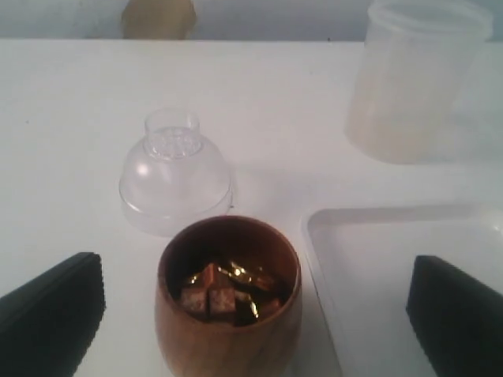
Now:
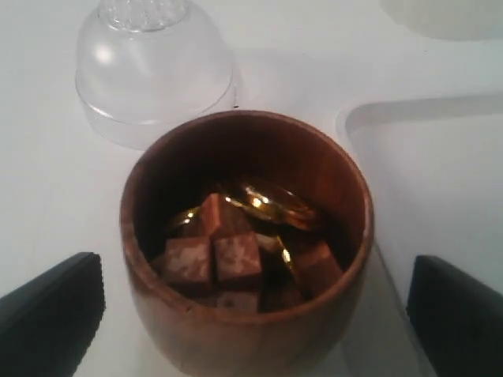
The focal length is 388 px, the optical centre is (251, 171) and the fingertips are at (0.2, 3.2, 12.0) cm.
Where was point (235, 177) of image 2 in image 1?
[226, 256]
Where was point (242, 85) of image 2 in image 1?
[237, 192]
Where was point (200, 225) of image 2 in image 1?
[201, 282]
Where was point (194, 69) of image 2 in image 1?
[203, 182]
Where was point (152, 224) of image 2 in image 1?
[173, 281]
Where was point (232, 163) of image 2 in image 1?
[223, 247]
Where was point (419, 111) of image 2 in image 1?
[365, 216]
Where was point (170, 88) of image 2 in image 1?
[185, 194]
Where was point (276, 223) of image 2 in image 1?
[248, 285]
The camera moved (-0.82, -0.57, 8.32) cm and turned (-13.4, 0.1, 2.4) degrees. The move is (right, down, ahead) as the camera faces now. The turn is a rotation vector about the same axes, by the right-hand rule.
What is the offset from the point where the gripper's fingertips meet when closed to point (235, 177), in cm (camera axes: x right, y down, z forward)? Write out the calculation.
In image 1: (226, 256)
Lens distortion: small
With the camera's turn undone = (226, 256) rotated by (13.4, -0.1, -2.4) degrees = (228, 165)
Disparity in y = 165 − 177 = -12 px
Pixels from centre = 165 − 171 = -6 px
Depth = (focal length × move down − pixels from centre × move ahead) ÷ disparity = (388 × (-0.57) − (-6) × 8.32) ÷ (-12) = (-221.16 − (-49.92)) ÷ (-12) = -171.24 ÷ (-12) = 14.3 cm
Right of the camera = (x − centre x) × depth ÷ focal length = (235 − 251) × 14.3 ÷ 388 = -0.6 cm
Down from the camera = (y − centre y) × depth ÷ focal length = (177 − 171) × 14.3 ÷ 388 = 0.2 cm
From the fingertips = (right, down, depth) − fingertips = (-0.6, 0.2, 14.3) − (0.2, 3.2, 12.0) = (-0.8, -3.0, 2.3) cm
Would closing now pinch that exact spot? no
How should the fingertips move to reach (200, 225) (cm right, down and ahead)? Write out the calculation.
In image 1: (201, 282)
Lens distortion: small
With the camera's turn undone = (201, 282) rotated by (13.4, -0.1, -2.4) degrees = (205, 190)
Disparity in y = 190 − 225 = -35 px
Pixels from centre = 190 − 171 = 19 px
Depth = (focal length × move down − pixels from centre × move ahead) ÷ disparity = (388 × (-0.57) − 19 × 8.32) ÷ (-35) = (-221.16 − 158.08) ÷ (-35) = -379.24 ÷ (-35) = 10.8 cm
Right of the camera = (x − centre x) × depth ÷ focal length = (200 − 251) × 10.8 ÷ 388 = -1.4 cm
Down from the camera = (y − centre y) × depth ÷ focal length = (225 − 171) × 10.8 ÷ 388 = 1.5 cm
From the fingertips = (right, down, depth) − fingertips = (-1.4, 1.5, 10.8) − (0.2, 3.2, 12.0) = (-1.6, -1.7, -1.2) cm
Would closing now pinch that exact spot? no
